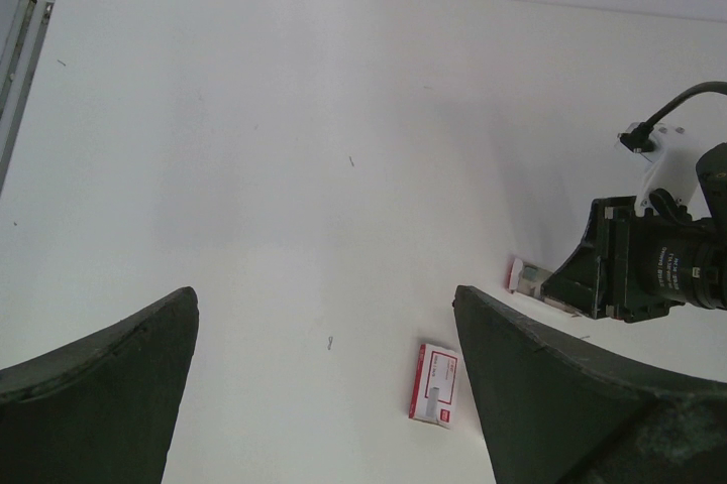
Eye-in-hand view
distance from fingertips to the box at (434,395) (cm): 27.9
